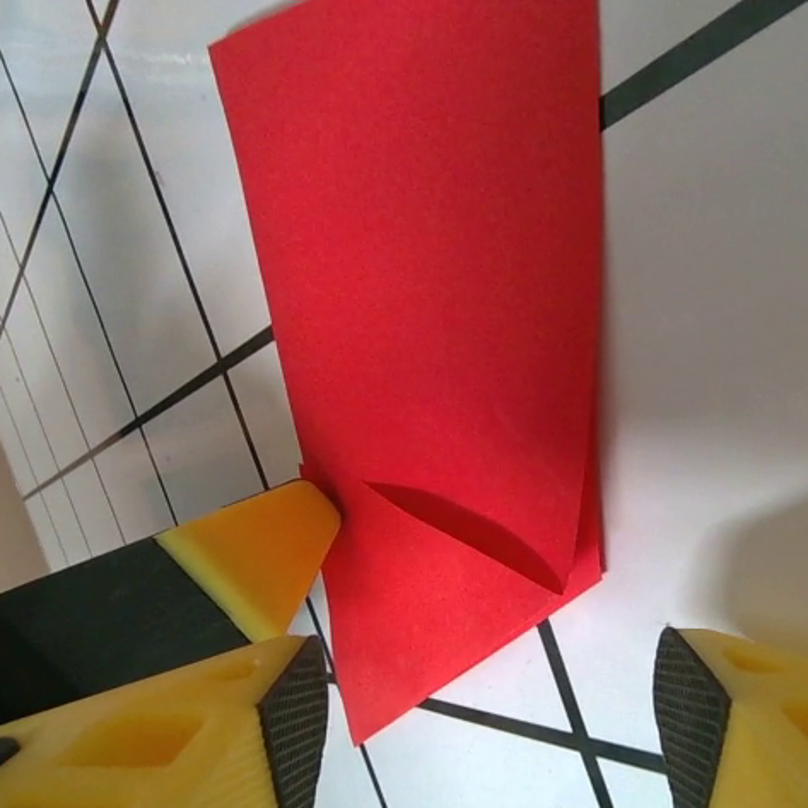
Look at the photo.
how far left or right do the fingers have to go to be in line with the red paper near column 417, row 146
Left: 0.5 in.
What's the along-axis gap between the gripper tips and the red paper near column 417, row 146?
(a) 2.1 in (b) 6.6 in (c) 3.7 in (d) 11.7 in
a
